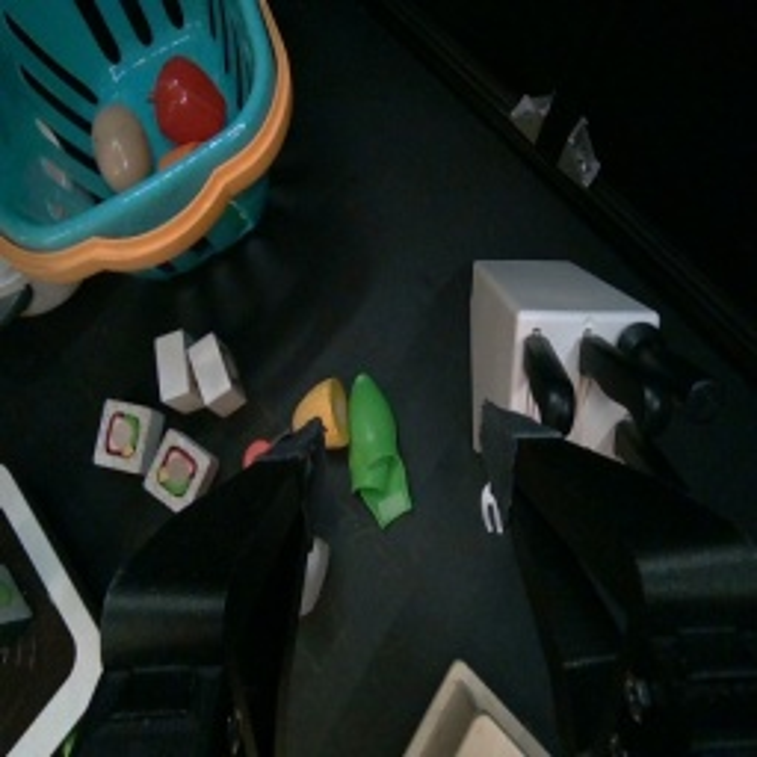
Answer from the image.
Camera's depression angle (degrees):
74°
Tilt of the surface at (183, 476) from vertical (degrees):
88°
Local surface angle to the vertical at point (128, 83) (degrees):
87°
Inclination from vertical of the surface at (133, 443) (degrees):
88°
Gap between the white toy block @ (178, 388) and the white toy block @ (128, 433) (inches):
0.5 inches
